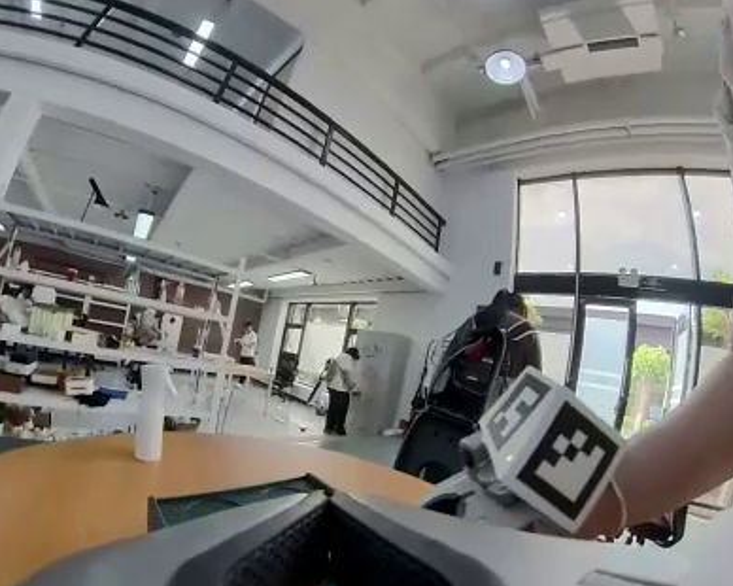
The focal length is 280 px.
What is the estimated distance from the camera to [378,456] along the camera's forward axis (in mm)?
3270

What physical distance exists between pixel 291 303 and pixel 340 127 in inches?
148.21

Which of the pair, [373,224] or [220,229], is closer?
[373,224]

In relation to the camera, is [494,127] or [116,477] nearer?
[116,477]

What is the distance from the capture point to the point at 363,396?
442.6 cm

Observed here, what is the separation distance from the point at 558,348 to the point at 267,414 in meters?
4.53

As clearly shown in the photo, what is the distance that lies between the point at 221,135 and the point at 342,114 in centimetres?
202.7

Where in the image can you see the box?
(221, 503)

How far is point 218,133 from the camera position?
81.26 inches

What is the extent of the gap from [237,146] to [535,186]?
14.886ft

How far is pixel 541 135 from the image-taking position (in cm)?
391.0

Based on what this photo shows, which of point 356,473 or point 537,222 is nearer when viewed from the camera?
point 356,473

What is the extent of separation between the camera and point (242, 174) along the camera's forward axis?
223.3 cm

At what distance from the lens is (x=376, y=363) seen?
14.728 feet

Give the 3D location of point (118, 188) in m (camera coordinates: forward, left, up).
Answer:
(2.755, 2.933, 1.455)

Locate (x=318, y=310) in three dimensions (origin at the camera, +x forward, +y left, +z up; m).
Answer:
(6.223, 1.052, -0.379)

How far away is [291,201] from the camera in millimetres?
2611

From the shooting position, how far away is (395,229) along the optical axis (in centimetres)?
363.8
